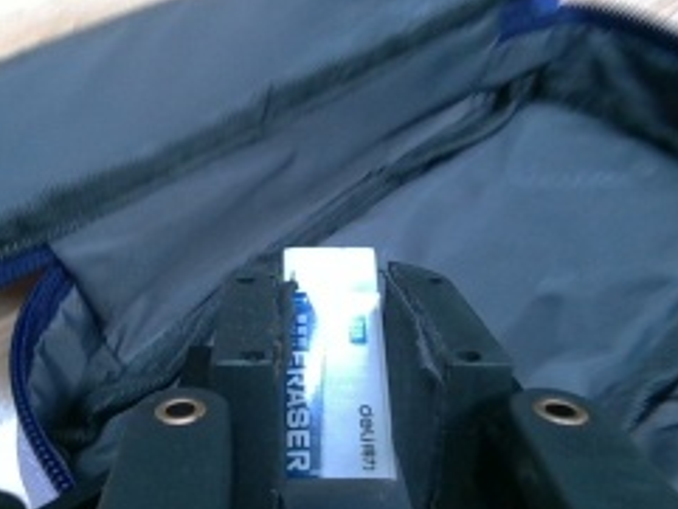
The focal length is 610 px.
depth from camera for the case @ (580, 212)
Approx. 198 mm.
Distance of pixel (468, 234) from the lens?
Approx. 188 mm.
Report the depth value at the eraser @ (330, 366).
Approx. 101 mm.
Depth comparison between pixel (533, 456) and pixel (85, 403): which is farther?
Pixel (85, 403).
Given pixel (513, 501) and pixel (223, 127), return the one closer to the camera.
Pixel (513, 501).
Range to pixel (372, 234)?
Approx. 182 mm.
